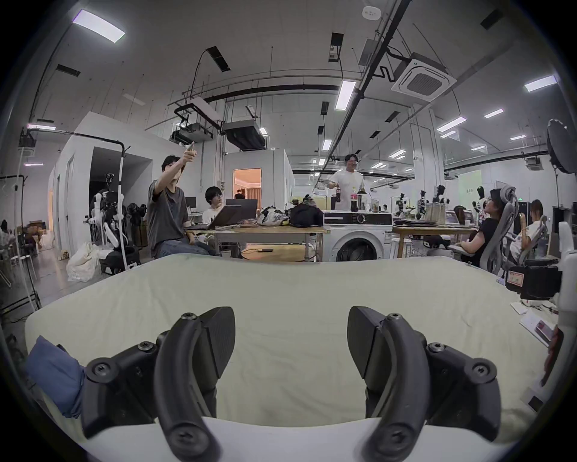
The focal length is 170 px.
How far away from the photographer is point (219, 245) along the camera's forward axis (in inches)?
55.93

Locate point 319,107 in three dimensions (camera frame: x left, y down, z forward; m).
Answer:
(-1.262, -5.190, 5.866)

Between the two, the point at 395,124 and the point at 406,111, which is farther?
the point at 395,124

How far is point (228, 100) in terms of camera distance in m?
4.865

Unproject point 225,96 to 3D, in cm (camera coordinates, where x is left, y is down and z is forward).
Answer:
(152.6, -327.4, 310.8)

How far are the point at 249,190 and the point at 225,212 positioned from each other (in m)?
5.728

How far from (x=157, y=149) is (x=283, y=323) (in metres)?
5.467

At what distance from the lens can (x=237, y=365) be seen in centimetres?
25.4

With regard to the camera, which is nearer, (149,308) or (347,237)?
(149,308)

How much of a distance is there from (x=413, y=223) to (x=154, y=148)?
571.4cm

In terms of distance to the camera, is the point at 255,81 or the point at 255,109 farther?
the point at 255,109

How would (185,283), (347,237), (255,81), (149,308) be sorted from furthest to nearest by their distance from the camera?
(255,81), (347,237), (185,283), (149,308)

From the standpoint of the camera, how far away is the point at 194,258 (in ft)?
3.184

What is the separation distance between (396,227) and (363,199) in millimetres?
368

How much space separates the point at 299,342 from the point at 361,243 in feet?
3.691

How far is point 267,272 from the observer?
812 mm

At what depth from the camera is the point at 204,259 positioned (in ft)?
3.166

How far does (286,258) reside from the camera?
1.461m

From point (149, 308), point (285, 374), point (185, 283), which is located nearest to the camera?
point (285, 374)

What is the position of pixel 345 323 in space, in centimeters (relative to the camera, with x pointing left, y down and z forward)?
(-14.9, 24.2, 39.5)

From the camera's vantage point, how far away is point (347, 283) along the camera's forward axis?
0.664 m

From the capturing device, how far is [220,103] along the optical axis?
4705mm

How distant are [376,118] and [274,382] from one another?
349.48 inches
